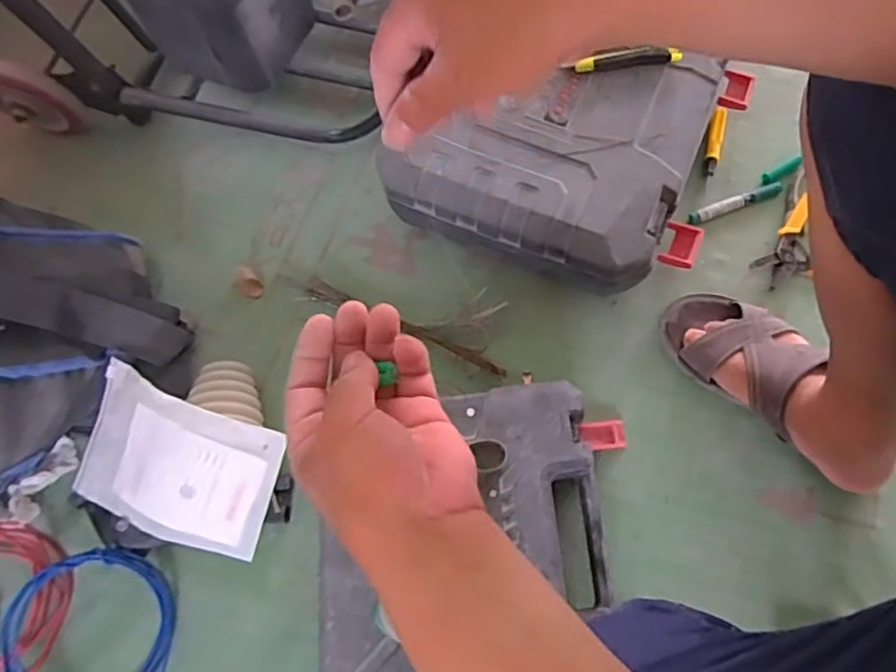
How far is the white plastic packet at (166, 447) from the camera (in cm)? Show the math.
Edge pixels: (92, 429), (268, 509)
Actual span ≈ 18.8 cm
Span in pixels = √((268 - 92)² + (509 - 429)²) = 193 px
Focal length ≈ 650 px
Distance = focal length · actual span / span in pixels = 650 · 18.8 / 193 = 63.3 cm
